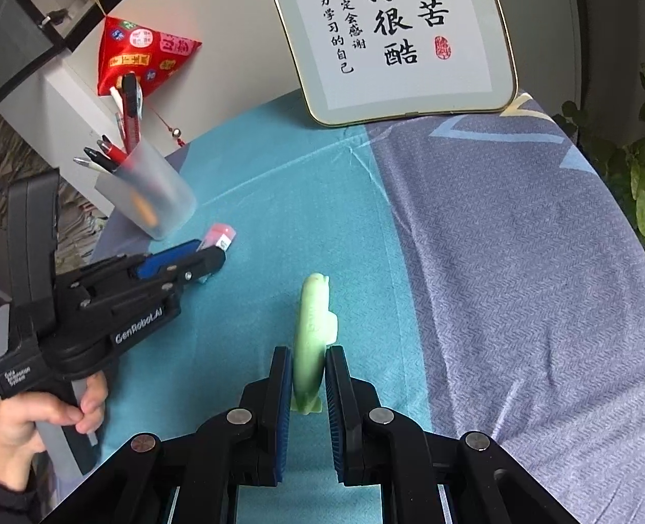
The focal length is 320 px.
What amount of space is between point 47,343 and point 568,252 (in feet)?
0.894

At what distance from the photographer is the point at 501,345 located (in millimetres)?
129

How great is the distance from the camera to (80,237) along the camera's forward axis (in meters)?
1.011

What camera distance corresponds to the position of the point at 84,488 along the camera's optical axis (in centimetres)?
4.2

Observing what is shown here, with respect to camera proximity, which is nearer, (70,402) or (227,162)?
(70,402)

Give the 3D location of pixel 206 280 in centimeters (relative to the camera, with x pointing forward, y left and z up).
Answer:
(24.0, 9.3, -1.4)

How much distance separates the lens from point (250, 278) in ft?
0.721

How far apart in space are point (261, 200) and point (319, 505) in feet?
0.762

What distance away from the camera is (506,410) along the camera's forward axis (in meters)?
0.111

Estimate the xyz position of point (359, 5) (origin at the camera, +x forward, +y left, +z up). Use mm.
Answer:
(202, -35, 219)

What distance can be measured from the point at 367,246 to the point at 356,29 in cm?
19.2

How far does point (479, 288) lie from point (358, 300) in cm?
6.7

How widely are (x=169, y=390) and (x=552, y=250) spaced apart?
260 millimetres

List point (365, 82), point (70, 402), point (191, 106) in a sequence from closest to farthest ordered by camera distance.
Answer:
point (70, 402), point (365, 82), point (191, 106)

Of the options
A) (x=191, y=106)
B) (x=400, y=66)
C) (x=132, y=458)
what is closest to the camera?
(x=132, y=458)

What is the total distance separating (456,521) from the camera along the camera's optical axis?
5.2 centimetres

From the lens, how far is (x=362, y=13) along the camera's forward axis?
8.12 inches

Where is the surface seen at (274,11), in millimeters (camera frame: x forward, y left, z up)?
(432, 78, 454)

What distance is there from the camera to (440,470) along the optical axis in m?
0.064

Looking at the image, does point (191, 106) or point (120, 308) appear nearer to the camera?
point (120, 308)

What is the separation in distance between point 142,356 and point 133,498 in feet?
0.704

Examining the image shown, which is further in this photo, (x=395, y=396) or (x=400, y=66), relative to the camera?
(x=400, y=66)

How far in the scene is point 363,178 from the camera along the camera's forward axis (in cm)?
22.9
